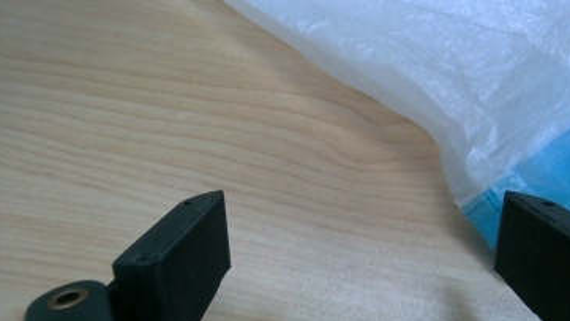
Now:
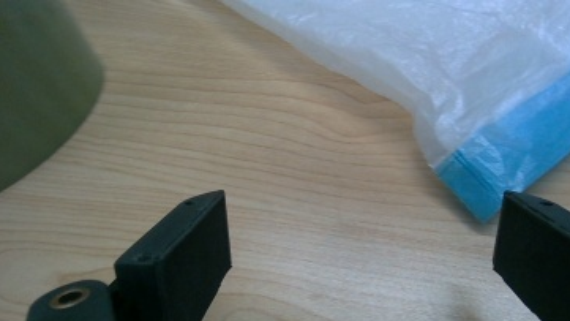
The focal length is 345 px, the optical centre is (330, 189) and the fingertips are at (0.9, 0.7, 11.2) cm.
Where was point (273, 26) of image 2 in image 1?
[281, 31]
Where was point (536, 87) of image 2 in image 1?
[569, 121]
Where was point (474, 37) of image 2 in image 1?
[503, 59]
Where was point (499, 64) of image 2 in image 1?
[533, 92]
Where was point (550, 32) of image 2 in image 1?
out of view
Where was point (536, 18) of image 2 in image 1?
[566, 43]
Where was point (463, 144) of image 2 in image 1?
[496, 183]
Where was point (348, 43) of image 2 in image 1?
[367, 57]
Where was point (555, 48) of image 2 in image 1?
out of view
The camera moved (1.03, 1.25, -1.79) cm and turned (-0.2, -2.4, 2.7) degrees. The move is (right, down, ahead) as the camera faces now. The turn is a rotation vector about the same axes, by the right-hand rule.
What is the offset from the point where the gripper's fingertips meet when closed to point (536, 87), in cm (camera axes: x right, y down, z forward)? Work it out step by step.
Match in image 1: (569, 121)
Lens distortion: small
Without the rotation = (569, 121) rotated by (0.2, 2.4, -2.7) degrees = (588, 106)
Disparity in x = 588 - 536 = 52 px
Pixels from centre = 588 - 330 = 258 px
Depth = (focal length × move right - pixels from centre × move ahead) / disparity = (345 × 1.03 - 258 × (-1.79)) / 52 = (355.35 - (-461.82)) / 52 = 817.17 / 52 = 15.7 cm
Right of the camera = (x - centre x) × depth / focal length = (536 - 330) × 15.7 / 345 = 9.4 cm
Down from the camera = (y - centre y) × depth / focal length = (87 - 189) × 15.7 / 345 = -4.6 cm
From the fingertips = (right, down, depth) - fingertips = (9.4, -4.6, 15.7) - (0.9, 0.7, 11.2) = (8.5, -5.3, 4.5) cm
Between the fingers? no
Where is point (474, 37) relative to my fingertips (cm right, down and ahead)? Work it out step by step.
Match in image 1: (503, 59)
Lens distortion: small
Without the rotation = (503, 59) rotated by (0.2, 2.4, -2.7) degrees = (515, 46)
Disparity in x = 515 - 474 = 41 px
Pixels from centre = 515 - 330 = 185 px
Depth = (focal length × move right - pixels from centre × move ahead) / disparity = (345 × 1.03 - 185 × (-1.79)) / 41 = (355.35 - (-331.15)) / 41 = 686.5 / 41 = 16.7 cm
Right of the camera = (x - centre x) × depth / focal length = (474 - 330) × 16.7 / 345 = 7.0 cm
Down from the camera = (y - centre y) × depth / focal length = (37 - 189) × 16.7 / 345 = -7.4 cm
From the fingertips = (right, down, depth) - fingertips = (7.0, -7.4, 16.7) - (0.9, 0.7, 11.2) = (6.1, -8.1, 5.5) cm
Between the fingers? no
